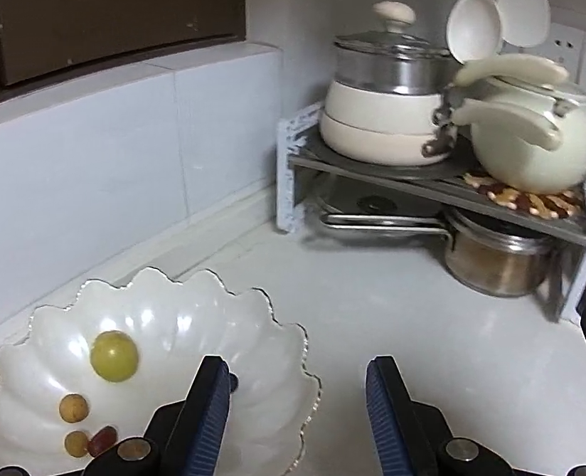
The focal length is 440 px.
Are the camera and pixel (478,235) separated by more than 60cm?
No.

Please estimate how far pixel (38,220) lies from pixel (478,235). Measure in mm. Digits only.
464

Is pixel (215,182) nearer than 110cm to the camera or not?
Yes.

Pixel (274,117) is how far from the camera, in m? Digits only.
0.599

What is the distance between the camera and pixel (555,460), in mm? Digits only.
301

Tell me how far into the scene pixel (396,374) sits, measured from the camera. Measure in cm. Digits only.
10.7

